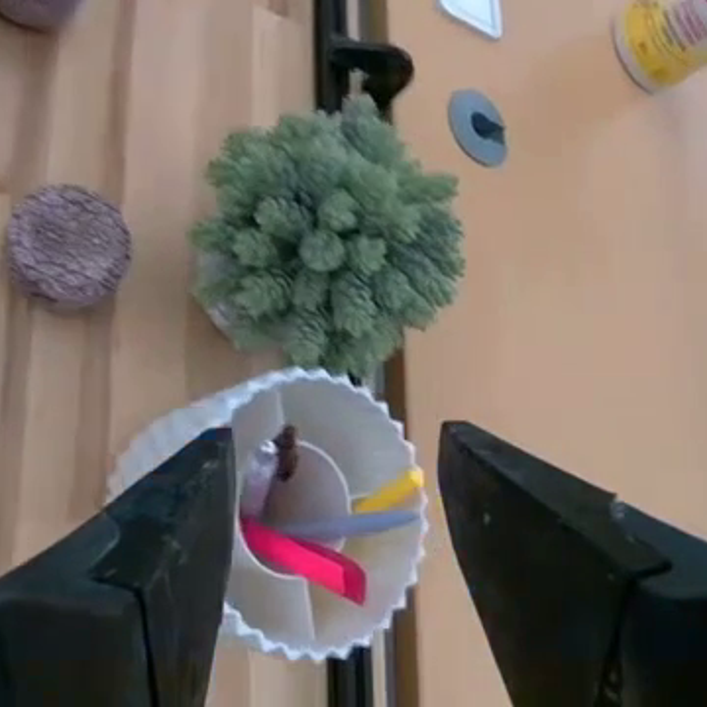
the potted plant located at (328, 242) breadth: 5.4 inches
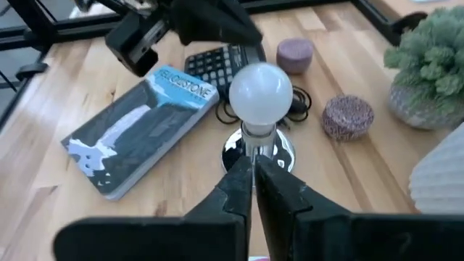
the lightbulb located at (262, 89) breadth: 2.2 inches
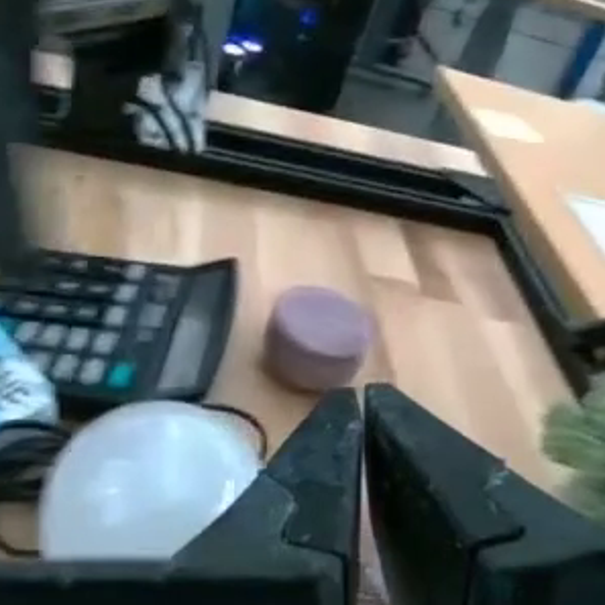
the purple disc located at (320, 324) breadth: 2.3 inches
